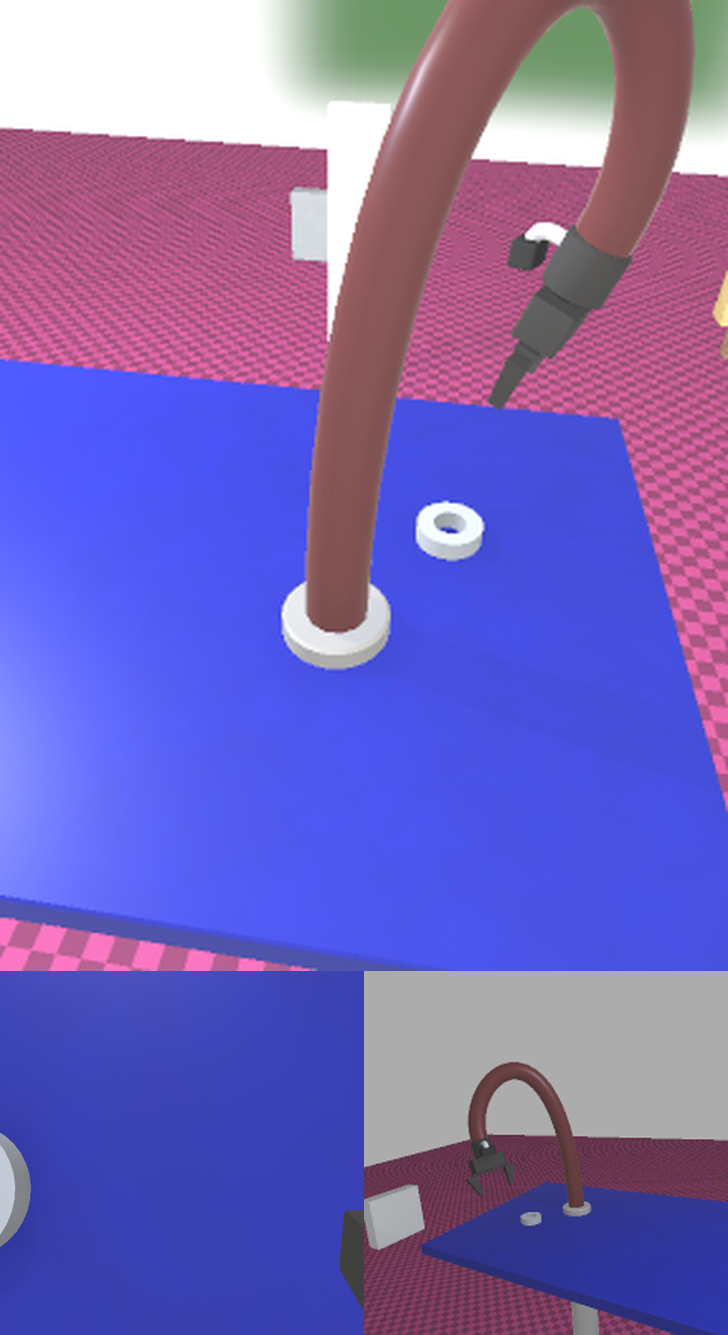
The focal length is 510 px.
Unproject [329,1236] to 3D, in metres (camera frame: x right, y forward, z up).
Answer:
(0.066, 0.229, -0.037)

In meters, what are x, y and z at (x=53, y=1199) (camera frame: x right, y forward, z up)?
(-0.060, 0.238, -0.021)

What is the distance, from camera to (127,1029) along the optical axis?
0.790 feet

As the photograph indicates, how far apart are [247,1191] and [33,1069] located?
0.379 ft

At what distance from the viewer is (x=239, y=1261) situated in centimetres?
23.1

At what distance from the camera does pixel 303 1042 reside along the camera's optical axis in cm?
23.5

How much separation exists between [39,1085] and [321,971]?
142mm

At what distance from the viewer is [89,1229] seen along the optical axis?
23.6cm

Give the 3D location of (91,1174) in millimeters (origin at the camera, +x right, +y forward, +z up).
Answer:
(-42, 237, -10)

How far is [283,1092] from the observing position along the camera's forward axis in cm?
23.4

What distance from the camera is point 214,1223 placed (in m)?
0.232

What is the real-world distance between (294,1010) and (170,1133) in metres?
0.081

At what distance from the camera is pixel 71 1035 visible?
242 mm

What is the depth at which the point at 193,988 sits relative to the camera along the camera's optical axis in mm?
240

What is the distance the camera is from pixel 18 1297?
0.774ft

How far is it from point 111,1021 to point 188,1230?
10.4 cm
